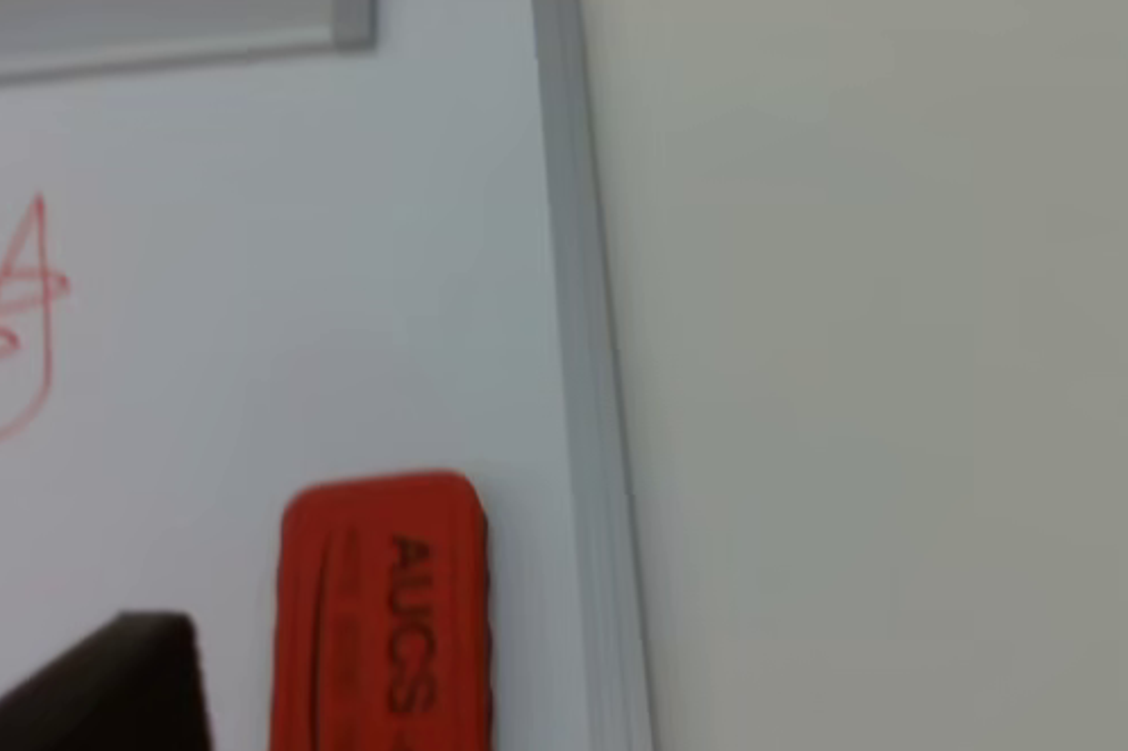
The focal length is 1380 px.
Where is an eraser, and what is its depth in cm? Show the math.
Location: (386, 659)
Endpoints: (273, 664), (489, 664)
Apparent size = 489 − 273 = 216 px
True size ≈ 5.5 cm
Depth = focal length × true size / apparent size = 1380 × 5.5 / 216 = 35.1 cm
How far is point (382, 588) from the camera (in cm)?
37.1
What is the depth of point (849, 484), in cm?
40.8
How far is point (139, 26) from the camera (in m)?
0.479
